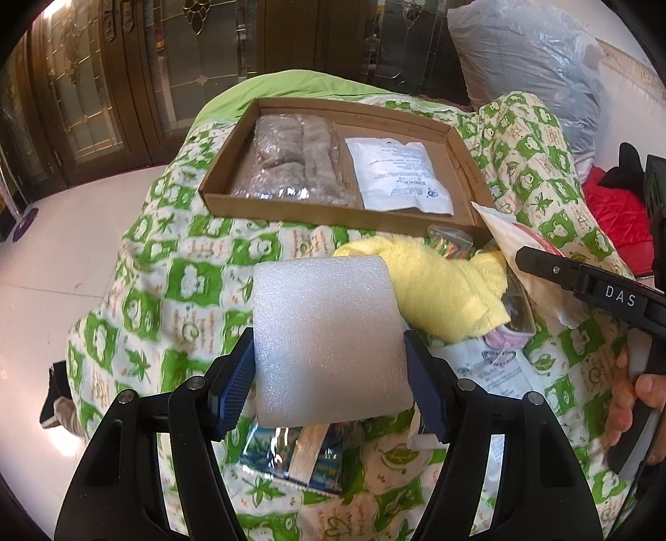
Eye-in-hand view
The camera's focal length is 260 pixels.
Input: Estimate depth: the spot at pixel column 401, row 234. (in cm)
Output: I'd estimate 24.0 centimeters.
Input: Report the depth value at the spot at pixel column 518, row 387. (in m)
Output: Approximately 0.151 meters.
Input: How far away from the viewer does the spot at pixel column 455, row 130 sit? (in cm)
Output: Roughly 30.3 centimeters.
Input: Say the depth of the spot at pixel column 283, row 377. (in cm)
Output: Close to 9.9 centimeters.
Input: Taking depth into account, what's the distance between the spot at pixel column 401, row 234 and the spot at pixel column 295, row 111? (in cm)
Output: About 23.4 centimeters, straight-line.
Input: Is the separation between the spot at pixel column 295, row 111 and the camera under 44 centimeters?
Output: Yes.
